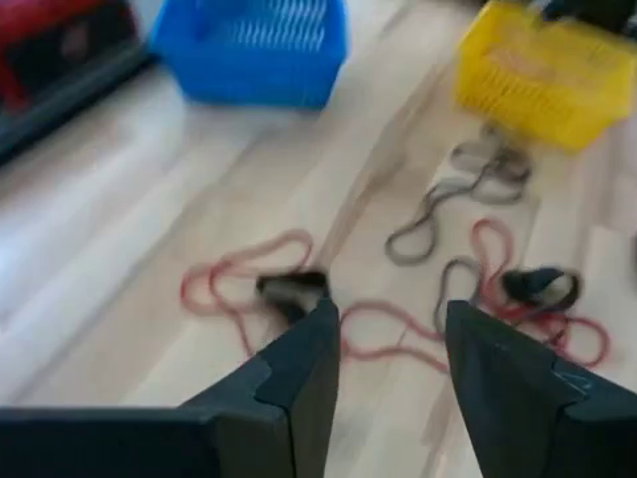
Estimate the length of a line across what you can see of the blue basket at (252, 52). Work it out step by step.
Physical span ≈ 14.4 cm
Edges: (157, 54), (345, 54)
Span in the image = 345 - 157 = 188 px
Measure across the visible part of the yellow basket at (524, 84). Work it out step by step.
Physical span ≈ 14.8 cm
Edges: (460, 54), (633, 103)
Span in the image = sqrt((633 - 460)^2 + (103 - 54)^2) = 180 px
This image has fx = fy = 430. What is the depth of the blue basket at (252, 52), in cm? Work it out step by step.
Depth = focal length * physical span / span in the image = 430 * 14.4 / 188 = 32.9 cm
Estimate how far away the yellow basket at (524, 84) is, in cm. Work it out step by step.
Depth = focal length * physical span / span in the image = 430 * 14.8 / 180 = 35.4 cm
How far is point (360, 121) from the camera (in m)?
0.382
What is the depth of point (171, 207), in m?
0.305
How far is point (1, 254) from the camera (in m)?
0.270
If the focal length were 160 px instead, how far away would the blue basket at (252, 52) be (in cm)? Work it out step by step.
Depth = focal length * physical span / span in the image = 160 * 14.4 / 188 = 12.3 cm
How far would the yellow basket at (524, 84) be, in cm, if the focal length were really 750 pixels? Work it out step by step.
Depth = focal length * physical span / span in the image = 750 * 14.8 / 180 = 61.7 cm
